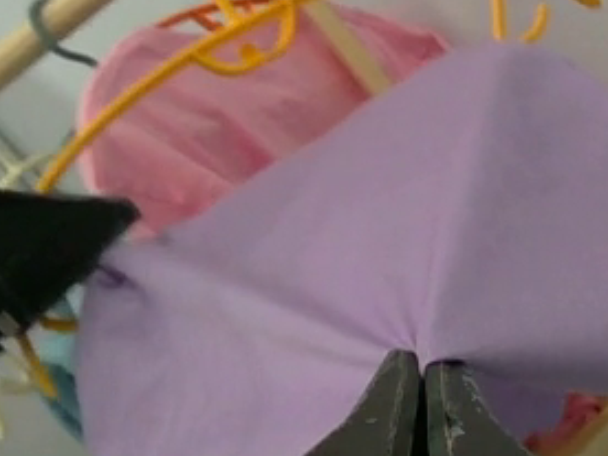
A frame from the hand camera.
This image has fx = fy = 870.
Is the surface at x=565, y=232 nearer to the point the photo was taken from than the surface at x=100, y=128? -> Yes
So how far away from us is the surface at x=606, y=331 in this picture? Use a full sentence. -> Along the camera's viewing axis, the surface at x=606, y=331 is 143 mm out.
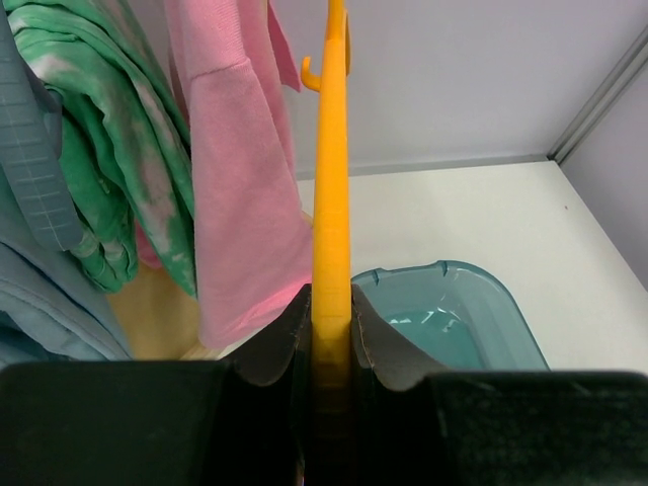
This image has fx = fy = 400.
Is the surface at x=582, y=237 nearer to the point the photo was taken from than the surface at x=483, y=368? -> No
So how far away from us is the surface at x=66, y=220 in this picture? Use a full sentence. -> Along the camera's viewing axis, the surface at x=66, y=220 is 140 mm out.
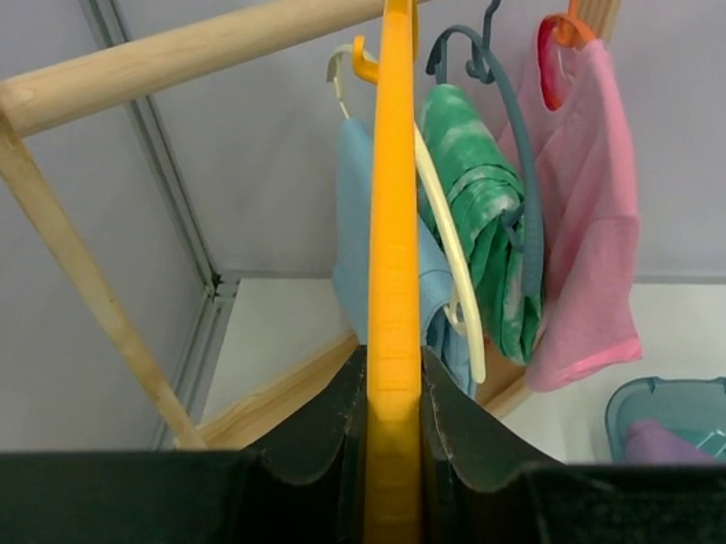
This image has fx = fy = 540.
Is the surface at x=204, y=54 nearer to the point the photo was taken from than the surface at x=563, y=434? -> Yes
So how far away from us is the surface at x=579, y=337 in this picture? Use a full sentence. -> Along the camera's viewing axis, the surface at x=579, y=337 is 454 mm out.
